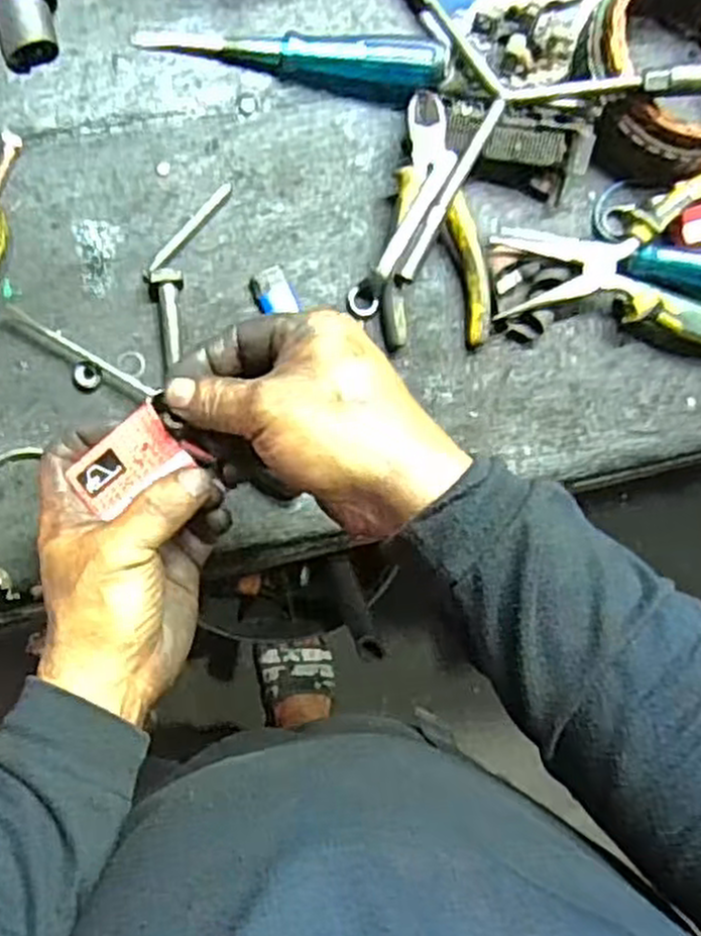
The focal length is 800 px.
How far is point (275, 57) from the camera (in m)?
0.502
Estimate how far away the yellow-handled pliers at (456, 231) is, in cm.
52.4
